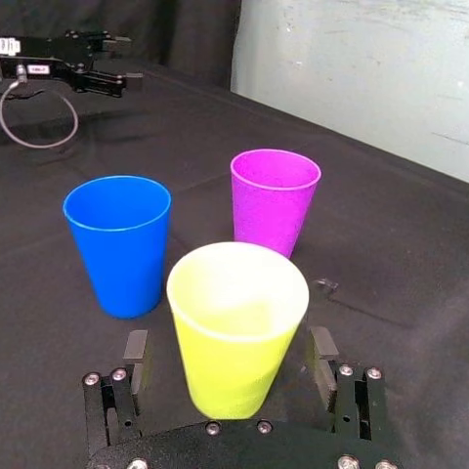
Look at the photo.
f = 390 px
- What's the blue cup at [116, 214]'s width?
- Around 5.2 cm, I'd say.
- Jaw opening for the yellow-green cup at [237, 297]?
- It's about 5.6 cm across.
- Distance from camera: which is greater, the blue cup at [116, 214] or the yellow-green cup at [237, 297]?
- The blue cup is deeper.
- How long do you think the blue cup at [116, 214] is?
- About 9.4 cm.
